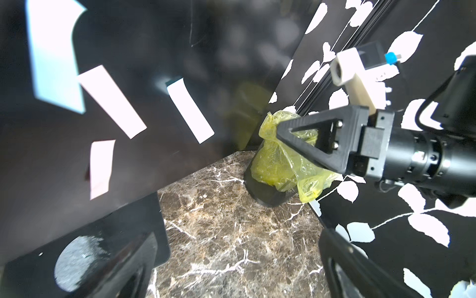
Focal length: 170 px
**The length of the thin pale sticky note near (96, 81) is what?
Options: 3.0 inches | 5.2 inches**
3.0 inches

